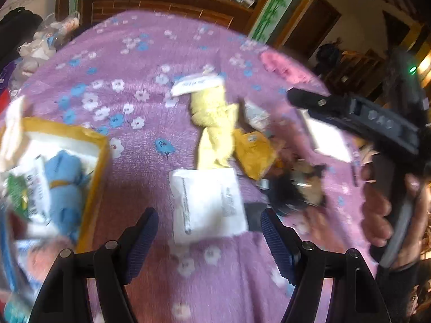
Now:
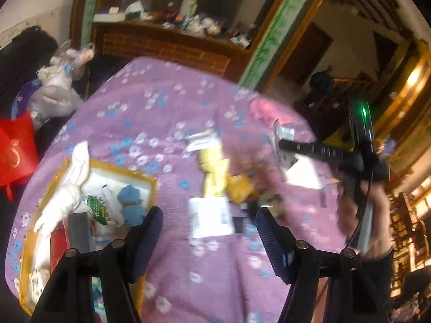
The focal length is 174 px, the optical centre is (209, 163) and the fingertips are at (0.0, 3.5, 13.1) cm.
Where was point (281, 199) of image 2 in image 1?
[320, 174]
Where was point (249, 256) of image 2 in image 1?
[271, 269]
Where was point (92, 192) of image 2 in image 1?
[22, 168]
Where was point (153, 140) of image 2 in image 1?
[116, 81]
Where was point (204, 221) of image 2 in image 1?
[197, 212]
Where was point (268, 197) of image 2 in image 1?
[305, 170]
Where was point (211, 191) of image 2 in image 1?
[209, 158]
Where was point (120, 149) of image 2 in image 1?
[69, 100]
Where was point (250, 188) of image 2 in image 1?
[272, 154]
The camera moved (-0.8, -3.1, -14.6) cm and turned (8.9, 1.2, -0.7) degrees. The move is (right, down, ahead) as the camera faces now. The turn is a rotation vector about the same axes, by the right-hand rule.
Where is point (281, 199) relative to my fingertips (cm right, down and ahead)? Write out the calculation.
In image 1: (320, 174)
Lens distortion: too large to triangulate
Depth ≈ 34.2 cm
Right of the camera ≈ 15.3 cm
Down from the camera ≈ 7.8 cm
Offset = (right, down, depth) - fingertips = (15.3, 7.8, 34.2) - (0.0, 3.5, 13.1) = (15.3, 4.3, 21.1) cm
Would the fingertips close on that exact spot? no
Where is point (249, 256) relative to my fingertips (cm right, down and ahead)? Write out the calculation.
In image 1: (271, 269)
Lens distortion: noticeable, but triangulation still works here
With the camera's turn undone = (271, 269) rotated by (-8.9, -1.2, 0.7) degrees = (272, 310)
Disparity in y = 310 - 256 = 54 px
Pixels from centre = 310 - 163 = 147 px
Depth = (focal length · move down - pixels from centre · move ahead) / disparity = (174 · (-3.1) - 147 · (-14.6)) / 54 = (-539.4 - (-2146.2)) / 54 = 1606.8 / 54 = 29.8 cm
Right of the camera ≈ 7.8 cm
Down from the camera ≈ 18.2 cm
Offset = (right, down, depth) - fingertips = (7.8, 18.2, 29.8) - (0.0, 3.5, 13.1) = (7.8, 14.7, 16.7) cm
Would the fingertips close on that exact spot? no
